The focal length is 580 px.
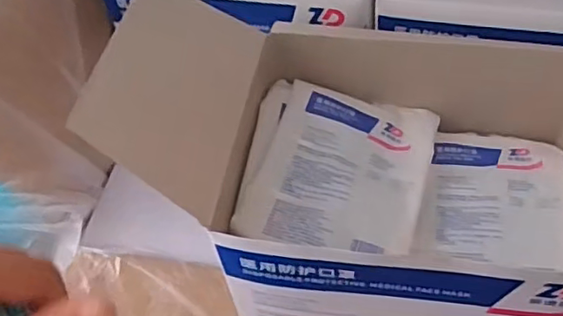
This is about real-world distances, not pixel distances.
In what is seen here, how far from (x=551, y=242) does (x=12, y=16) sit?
467 mm

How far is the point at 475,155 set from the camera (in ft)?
1.595

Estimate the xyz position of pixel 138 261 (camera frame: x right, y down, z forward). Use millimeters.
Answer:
(-131, 97, 555)

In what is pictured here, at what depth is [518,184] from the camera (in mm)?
456

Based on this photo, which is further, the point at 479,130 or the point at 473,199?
the point at 479,130

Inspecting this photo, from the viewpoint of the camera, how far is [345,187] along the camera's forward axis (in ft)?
1.458

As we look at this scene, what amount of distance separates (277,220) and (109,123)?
0.134m

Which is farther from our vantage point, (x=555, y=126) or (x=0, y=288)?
(x=555, y=126)

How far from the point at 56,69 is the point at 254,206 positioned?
23.8 centimetres

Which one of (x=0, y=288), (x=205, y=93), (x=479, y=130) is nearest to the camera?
(x=0, y=288)

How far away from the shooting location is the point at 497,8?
50.1cm

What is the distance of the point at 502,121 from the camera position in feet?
1.655

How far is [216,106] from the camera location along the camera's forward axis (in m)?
0.409

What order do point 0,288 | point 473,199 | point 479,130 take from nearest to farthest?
point 0,288, point 473,199, point 479,130

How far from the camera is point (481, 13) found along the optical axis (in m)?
0.501

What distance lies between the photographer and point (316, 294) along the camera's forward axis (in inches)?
15.95

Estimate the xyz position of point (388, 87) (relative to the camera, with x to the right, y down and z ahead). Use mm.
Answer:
(101, -65, 528)

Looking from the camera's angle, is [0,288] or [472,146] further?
[472,146]

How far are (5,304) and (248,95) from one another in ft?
0.743

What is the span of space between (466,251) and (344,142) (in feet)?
0.426

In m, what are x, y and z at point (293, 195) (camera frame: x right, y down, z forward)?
(0.011, 0.029, 0.438)

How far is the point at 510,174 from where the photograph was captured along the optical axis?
0.462m

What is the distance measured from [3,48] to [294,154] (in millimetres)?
253
